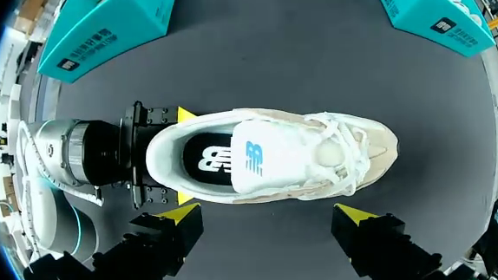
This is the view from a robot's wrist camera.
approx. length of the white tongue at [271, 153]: 8.9 cm
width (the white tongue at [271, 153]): 5.1 cm
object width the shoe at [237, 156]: 7.5 cm
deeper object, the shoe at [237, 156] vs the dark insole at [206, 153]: the dark insole
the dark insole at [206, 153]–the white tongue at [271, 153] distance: 9.3 cm
